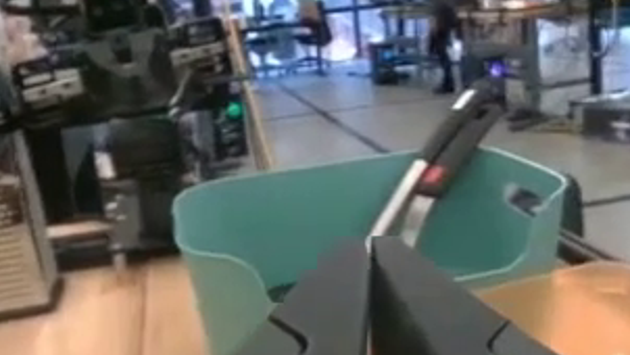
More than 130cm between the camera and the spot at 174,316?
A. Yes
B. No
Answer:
B
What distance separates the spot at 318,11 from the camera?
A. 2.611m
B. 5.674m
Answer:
B
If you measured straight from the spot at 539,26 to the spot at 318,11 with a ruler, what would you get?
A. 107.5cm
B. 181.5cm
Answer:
B
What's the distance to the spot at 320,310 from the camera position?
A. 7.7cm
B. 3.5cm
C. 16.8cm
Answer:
A
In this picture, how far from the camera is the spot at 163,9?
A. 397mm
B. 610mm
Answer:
B
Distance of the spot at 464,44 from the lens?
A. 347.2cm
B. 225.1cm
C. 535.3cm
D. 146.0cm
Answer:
C
